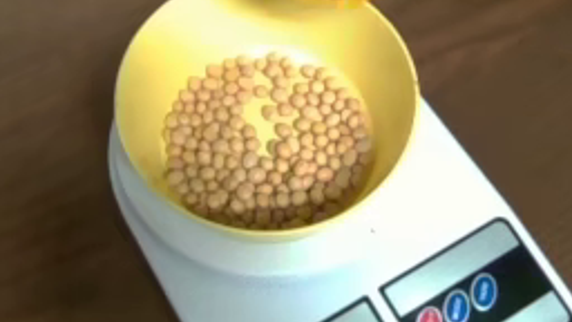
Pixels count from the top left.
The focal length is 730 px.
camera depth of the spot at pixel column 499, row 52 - 40 cm
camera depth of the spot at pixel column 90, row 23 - 40 cm
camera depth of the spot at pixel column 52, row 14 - 40 cm
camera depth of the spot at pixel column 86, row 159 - 36 cm
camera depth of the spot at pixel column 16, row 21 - 40 cm
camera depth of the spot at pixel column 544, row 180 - 36 cm
